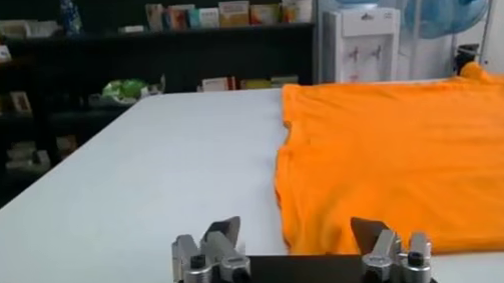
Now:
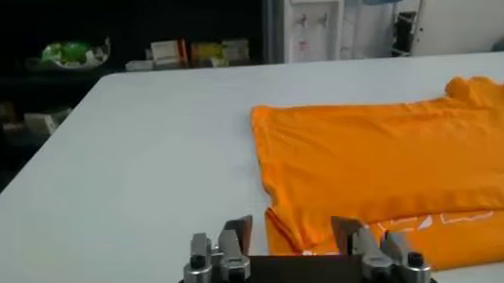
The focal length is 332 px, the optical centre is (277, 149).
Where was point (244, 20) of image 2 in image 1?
[294, 56]
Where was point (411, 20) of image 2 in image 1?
[473, 52]
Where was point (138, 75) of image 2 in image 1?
[181, 95]
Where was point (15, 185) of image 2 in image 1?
[19, 202]
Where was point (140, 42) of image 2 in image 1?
[193, 80]
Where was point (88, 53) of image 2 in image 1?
[143, 89]
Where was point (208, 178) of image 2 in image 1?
[245, 202]
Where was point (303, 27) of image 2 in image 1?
[355, 60]
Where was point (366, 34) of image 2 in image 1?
[422, 68]
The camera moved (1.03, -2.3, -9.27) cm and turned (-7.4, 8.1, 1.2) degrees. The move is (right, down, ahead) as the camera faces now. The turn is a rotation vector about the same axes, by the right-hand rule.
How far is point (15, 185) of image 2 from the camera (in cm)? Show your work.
Same point in image 1: (19, 202)
Lens distortion: small
Without the rotation = (19, 202) rotated by (7.4, -8.1, -1.2) degrees = (-61, 169)
Shift in x = -61 - 15 = -76 px
Pixels from centre = -61 - 277 = -338 px
Depth = (focal length * move right - pixels from centre * move ahead) / shift = (332 * 1.03 - (-338) * (-9.27)) / (-76) = (341.96 - 3133.26) / (-76) = -2791.3 / (-76) = 36.7 cm
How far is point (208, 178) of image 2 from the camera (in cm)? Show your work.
Same point in image 1: (245, 202)
Lens distortion: small
Without the rotation = (245, 202) rotated by (7.4, -8.1, -1.2) degrees = (198, 161)
Shift in y = 161 - 178 = -17 px
Pixels from centre = 161 - 149 = 12 px
Depth = (focal length * move down - pixels from centre * move ahead) / shift = (332 * (-2.3) - 12 * (-9.27)) / (-17) = (-763.6 - (-111.24)) / (-17) = -652.36 / (-17) = 38.4 cm
